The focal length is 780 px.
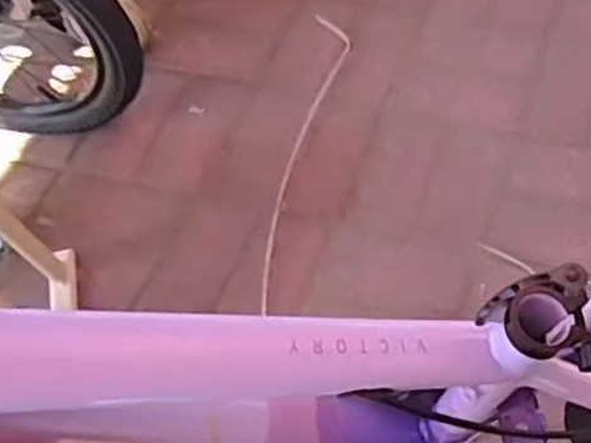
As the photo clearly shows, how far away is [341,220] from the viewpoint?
1.034 meters

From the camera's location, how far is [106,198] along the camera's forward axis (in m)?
1.120

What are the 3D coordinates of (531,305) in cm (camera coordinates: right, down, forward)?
(12.6, 4.5, 40.0)

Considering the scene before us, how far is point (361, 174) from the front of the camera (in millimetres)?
1066

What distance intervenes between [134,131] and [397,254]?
1.398 ft

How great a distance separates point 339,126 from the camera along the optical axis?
1117 mm

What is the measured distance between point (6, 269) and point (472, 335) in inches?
32.02

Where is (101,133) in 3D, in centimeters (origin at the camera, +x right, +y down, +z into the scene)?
(-25.2, -12.1, 119.6)

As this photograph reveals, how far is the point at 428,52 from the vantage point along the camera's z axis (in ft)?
3.732

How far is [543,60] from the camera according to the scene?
1089 millimetres

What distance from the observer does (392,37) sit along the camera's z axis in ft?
3.835

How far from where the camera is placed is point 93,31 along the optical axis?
1.011m

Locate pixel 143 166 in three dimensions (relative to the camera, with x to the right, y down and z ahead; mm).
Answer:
(-189, -73, 1140)

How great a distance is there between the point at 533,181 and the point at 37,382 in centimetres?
75.3

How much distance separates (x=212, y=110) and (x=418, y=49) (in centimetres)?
30.9

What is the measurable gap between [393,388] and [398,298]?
550 millimetres

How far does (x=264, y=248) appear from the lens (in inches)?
40.51
